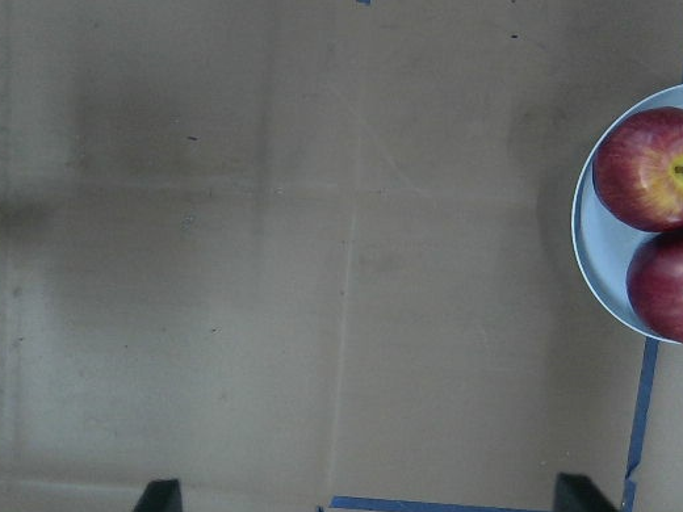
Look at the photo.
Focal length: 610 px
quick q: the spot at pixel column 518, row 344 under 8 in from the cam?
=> no
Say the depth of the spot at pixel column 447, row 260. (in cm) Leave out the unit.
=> 44.8
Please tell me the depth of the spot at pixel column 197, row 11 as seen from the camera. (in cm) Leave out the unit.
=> 42.6
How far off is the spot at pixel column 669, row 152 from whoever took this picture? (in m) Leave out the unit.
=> 0.376
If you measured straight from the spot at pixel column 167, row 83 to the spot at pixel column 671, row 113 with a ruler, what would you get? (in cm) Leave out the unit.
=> 33.1
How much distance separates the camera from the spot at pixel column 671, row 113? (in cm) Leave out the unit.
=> 38.5
